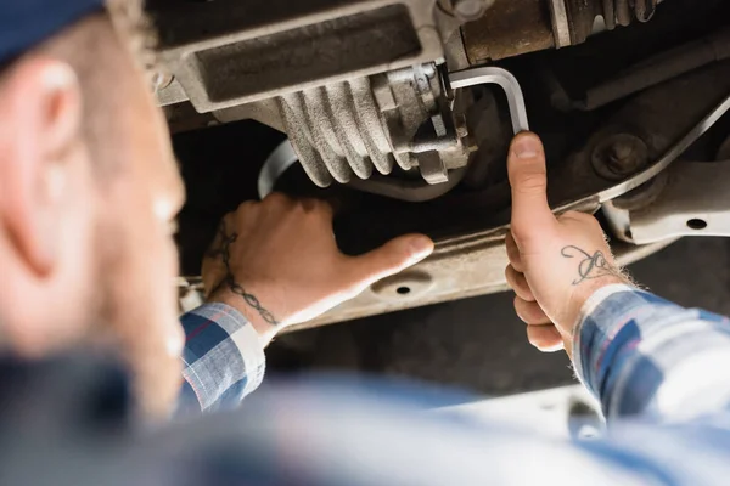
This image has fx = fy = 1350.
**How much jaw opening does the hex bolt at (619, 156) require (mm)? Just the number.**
48

